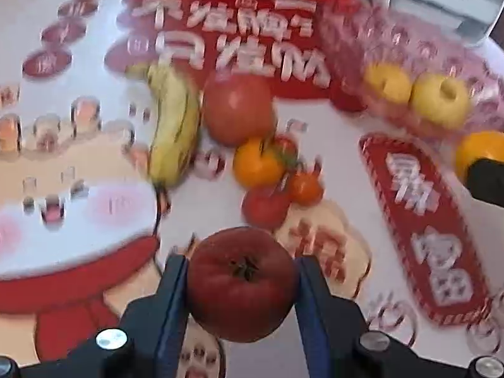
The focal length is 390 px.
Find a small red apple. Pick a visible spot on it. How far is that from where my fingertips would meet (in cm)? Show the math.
Where the fingertips would meet: at (236, 271), depth ≈ 13.1 cm
Small red apple: at (242, 282), depth ≈ 10.5 cm
Ahead = object depth - fingertip depth = 10.5 - 13.1 = -2.6 cm
Right of the fingertips ≈ 0.2 cm
Down from the fingertips ≈ -0.4 cm
Total distance = sqrt(ahead^2 + right^2 + down^2) = sqrt((-2.6)^2 + 0.2^2 + (-0.4)^2) = 2.6 cm
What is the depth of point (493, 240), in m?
0.32
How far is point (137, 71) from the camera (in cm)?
37.5
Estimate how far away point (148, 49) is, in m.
0.42
